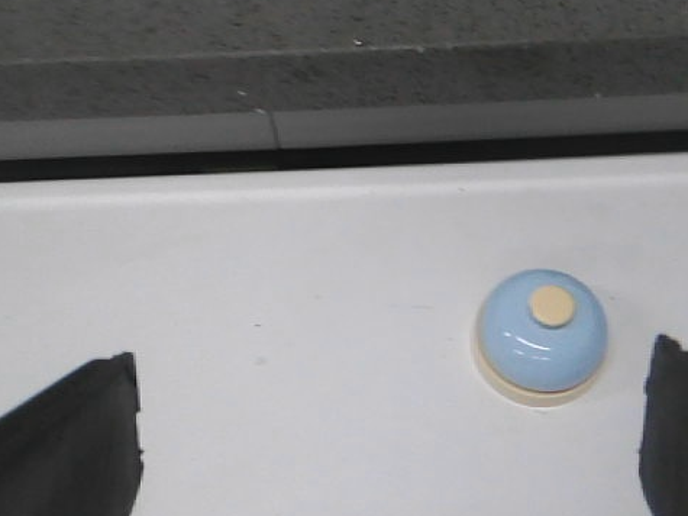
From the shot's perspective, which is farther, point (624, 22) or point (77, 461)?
point (624, 22)

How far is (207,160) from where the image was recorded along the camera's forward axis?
0.423 metres

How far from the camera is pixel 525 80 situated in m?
0.336

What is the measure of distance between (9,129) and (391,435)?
0.260 m

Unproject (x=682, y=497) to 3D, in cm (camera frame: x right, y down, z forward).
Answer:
(4.2, 3.0, 8.7)

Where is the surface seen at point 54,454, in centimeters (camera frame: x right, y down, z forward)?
(-3.1, 2.1, 8.0)

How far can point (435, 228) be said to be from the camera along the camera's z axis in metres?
0.384

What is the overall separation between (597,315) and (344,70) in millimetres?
163

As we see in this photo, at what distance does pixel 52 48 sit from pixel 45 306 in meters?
0.131

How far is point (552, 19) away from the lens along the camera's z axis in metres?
0.324

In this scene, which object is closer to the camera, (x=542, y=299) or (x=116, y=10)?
(x=542, y=299)

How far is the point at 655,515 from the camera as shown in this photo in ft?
0.307

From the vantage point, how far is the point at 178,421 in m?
0.343

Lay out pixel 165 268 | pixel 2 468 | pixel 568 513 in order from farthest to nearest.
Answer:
1. pixel 165 268
2. pixel 568 513
3. pixel 2 468

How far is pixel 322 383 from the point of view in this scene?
345 mm

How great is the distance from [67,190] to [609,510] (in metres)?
0.332

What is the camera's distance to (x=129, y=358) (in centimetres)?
10.1

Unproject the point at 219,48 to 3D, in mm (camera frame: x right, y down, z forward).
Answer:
(-58, -98, 334)

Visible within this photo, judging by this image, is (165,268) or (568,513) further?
(165,268)

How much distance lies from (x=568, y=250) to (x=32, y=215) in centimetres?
29.8

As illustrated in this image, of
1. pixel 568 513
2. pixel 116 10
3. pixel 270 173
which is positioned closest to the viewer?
pixel 568 513

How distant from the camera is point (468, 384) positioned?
33.7 centimetres

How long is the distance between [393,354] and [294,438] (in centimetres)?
6.1
